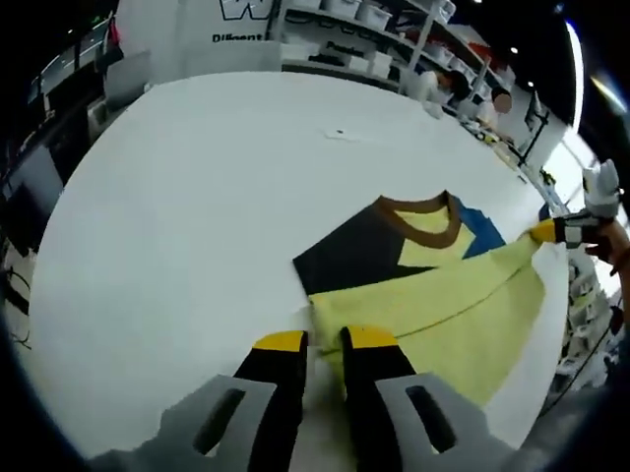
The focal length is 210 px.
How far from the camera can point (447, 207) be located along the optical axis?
0.245 meters

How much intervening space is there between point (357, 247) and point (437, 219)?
12.7 cm

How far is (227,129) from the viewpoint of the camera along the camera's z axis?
0.258 metres

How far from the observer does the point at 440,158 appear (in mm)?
372

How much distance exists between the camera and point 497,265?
199mm

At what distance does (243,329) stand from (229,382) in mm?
64

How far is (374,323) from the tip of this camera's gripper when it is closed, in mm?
41

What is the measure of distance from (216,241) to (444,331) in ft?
0.649

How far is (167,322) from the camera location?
0.342 ft

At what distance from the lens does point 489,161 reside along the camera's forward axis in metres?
0.584

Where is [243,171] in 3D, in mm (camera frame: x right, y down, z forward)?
(-81, -69, 206)

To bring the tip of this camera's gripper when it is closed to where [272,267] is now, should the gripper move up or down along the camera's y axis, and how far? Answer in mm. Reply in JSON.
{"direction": "up", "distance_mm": 27}

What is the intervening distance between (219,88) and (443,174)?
0.565 metres

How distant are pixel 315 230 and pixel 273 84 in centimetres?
52.3

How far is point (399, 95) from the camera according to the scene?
2.646ft

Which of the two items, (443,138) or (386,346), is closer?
(386,346)

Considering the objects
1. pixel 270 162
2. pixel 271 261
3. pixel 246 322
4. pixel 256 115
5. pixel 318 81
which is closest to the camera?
pixel 246 322

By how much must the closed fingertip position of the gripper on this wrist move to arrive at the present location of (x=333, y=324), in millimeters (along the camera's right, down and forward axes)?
(11, 7, 1)

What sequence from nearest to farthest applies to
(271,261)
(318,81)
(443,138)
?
1. (271,261)
2. (443,138)
3. (318,81)

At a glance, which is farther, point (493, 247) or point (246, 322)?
point (493, 247)

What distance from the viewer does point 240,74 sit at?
0.526 m

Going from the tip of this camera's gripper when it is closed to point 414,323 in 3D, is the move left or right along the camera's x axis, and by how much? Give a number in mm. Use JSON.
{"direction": "right", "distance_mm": 74}

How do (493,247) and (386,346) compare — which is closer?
(386,346)

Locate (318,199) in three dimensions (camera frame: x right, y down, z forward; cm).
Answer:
(-0.1, -3.6, 20.3)

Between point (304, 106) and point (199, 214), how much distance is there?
328 mm

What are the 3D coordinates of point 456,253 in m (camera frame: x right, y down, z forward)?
(0.153, 0.019, 0.198)

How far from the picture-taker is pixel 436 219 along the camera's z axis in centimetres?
22.4
